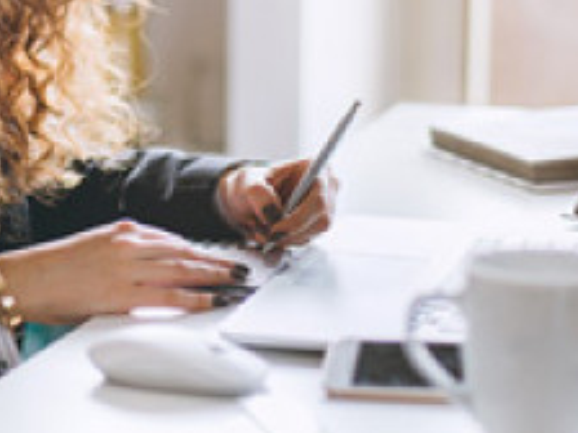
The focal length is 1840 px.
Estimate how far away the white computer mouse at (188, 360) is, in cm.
105.3
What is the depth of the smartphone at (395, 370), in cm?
107.0
